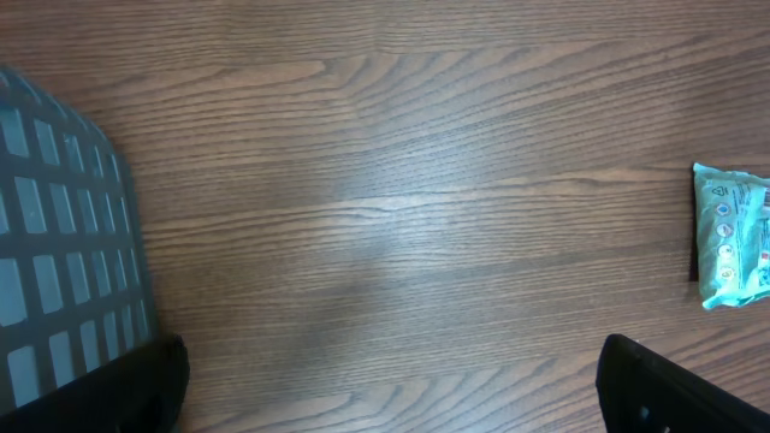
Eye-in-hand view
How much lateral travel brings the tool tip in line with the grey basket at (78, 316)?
About 156 millimeters to the left, I think.
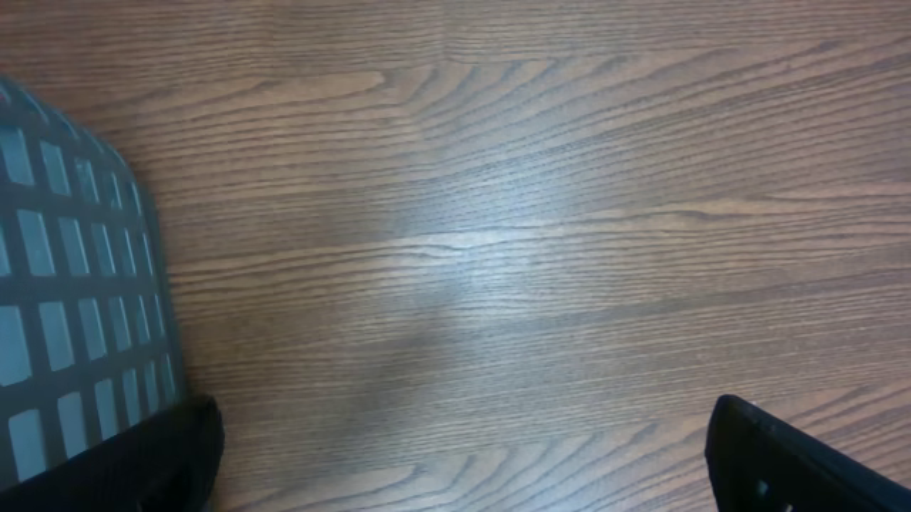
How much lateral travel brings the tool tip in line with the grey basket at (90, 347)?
About 158 millimeters to the left, I think.
